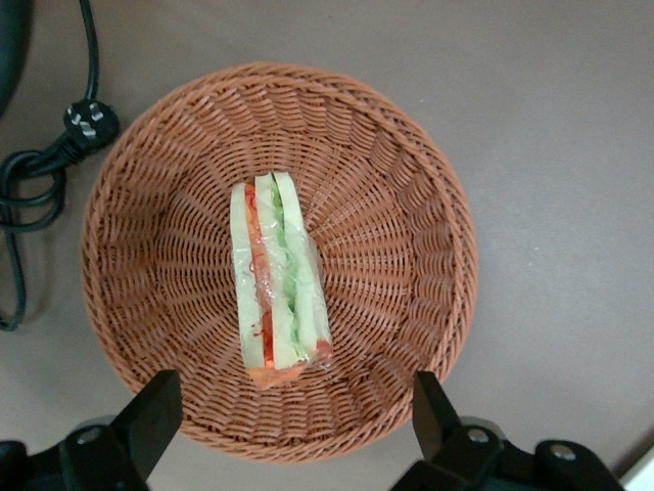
1. Please tell me the depth of the basket @ [409, 206] as seen from the camera. In cm, please. Answer in JSON.
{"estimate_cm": 30.5}
2. Please tell me the depth of the surface at [388, 123] as seen from the camera. In cm, please. Answer in JSON.
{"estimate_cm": 26.1}
3. Compare the depth of the sandwich @ [278, 276] and the surface at [16, 255]. Which is farther? Answer in JSON.
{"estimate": "surface at [16, 255]"}
4. Compare the depth of the surface at [279, 369] and the surface at [577, 464]. Which is farther? Answer in JSON.
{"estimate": "surface at [279, 369]"}
5. Need the closer of the surface at [611, 470] and the surface at [115, 191] to the camera. Answer in JSON.
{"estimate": "surface at [115, 191]"}
6. how far away is the surface at [396, 296] from the camera in this shot
In cm, please. Answer in JSON.
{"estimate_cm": 32.2}
